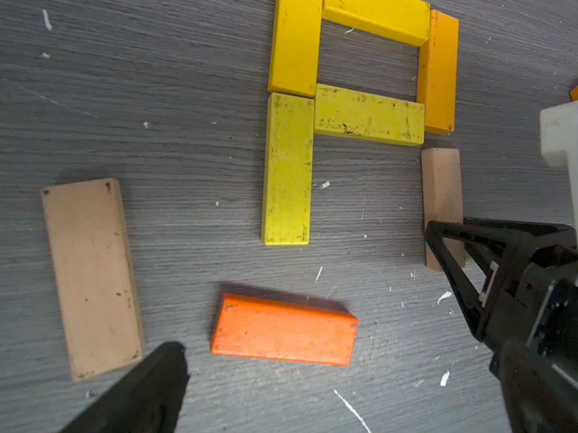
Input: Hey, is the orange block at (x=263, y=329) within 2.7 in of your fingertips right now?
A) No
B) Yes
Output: A
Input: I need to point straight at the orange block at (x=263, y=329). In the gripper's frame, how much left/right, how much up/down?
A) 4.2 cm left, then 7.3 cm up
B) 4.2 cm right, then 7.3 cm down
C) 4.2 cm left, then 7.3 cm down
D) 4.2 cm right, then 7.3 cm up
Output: C
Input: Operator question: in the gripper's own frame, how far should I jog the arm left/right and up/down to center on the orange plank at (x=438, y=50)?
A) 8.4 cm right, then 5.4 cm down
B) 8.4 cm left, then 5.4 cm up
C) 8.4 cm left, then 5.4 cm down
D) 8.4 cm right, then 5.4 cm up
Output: D
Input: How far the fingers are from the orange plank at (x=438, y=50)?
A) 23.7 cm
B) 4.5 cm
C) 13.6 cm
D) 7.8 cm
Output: A
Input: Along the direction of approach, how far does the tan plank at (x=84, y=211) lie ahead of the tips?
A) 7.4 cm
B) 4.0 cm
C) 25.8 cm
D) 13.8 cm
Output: A
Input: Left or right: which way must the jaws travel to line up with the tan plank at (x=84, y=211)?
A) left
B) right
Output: A
